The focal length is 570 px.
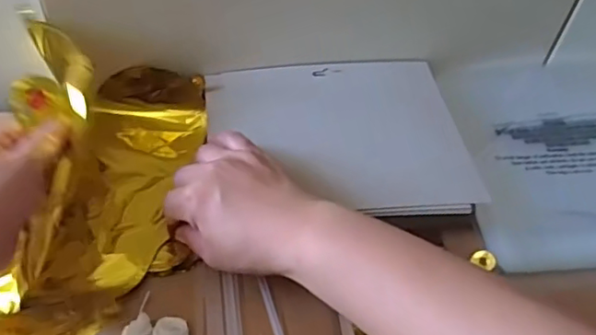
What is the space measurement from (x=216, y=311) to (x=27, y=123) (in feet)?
0.621

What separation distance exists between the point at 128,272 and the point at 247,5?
1.283ft

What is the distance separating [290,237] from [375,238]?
49mm

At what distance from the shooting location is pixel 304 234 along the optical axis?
0.338 metres

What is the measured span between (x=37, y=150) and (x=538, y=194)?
38.1 cm

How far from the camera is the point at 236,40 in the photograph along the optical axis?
2.347ft

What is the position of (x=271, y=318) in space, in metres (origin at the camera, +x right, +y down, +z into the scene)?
(-0.020, 0.105, 0.404)

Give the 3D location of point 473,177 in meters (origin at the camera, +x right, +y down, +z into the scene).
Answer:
(0.136, 0.007, 0.463)

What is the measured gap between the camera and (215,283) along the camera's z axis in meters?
0.415

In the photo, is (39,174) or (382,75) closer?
(39,174)

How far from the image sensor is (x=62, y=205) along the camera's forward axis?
0.398 metres

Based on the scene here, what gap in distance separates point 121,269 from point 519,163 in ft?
1.119

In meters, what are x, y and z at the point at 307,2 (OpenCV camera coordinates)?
(0.010, -0.202, 0.697)

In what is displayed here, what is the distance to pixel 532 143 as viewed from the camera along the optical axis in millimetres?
526

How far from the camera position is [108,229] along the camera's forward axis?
451mm

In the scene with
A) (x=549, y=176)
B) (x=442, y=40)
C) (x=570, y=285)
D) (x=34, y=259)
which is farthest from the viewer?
(x=442, y=40)

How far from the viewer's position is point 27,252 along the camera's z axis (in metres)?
0.368

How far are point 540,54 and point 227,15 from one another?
359mm

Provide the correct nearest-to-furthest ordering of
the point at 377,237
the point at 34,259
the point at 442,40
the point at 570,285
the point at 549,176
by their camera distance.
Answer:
the point at 377,237 → the point at 34,259 → the point at 570,285 → the point at 549,176 → the point at 442,40

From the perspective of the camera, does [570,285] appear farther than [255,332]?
Yes

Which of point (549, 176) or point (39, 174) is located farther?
point (549, 176)

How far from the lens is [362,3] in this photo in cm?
67.9

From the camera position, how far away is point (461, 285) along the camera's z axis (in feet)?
0.958
